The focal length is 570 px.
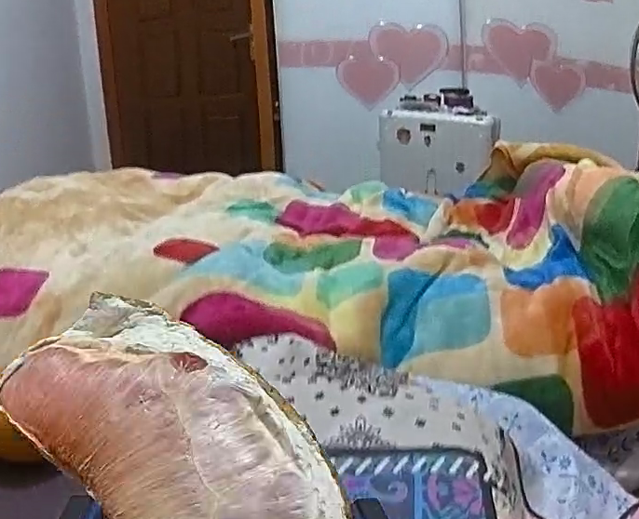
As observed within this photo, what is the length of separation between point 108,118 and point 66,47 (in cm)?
44.6

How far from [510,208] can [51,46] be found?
2.283m

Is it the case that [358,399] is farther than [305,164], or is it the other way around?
[305,164]

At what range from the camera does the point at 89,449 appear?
0.115 metres

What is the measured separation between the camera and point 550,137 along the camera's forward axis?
2.027 meters

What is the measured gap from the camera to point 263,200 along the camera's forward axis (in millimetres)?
1030

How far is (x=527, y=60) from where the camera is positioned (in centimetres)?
196.3

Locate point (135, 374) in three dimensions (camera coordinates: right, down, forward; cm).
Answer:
(-4.2, 2.6, 12.5)

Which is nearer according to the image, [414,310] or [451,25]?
[414,310]

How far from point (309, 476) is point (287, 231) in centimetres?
85.4

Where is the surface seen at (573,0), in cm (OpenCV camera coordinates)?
(97.2, -100.1, 186.3)

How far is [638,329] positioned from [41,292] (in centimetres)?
67.2

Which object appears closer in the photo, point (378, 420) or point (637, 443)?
point (378, 420)

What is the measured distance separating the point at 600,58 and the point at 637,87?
539mm

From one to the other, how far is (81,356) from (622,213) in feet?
2.186

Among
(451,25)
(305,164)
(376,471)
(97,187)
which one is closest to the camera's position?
(376,471)

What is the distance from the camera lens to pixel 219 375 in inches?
4.95

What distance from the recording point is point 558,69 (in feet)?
6.403

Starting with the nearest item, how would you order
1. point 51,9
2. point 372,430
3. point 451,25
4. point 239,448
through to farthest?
1. point 239,448
2. point 372,430
3. point 451,25
4. point 51,9

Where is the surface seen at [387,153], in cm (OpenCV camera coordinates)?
(22.1, -34.0, 180.4)

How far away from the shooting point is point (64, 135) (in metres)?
2.551

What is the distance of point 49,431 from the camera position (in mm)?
120

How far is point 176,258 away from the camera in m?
0.706
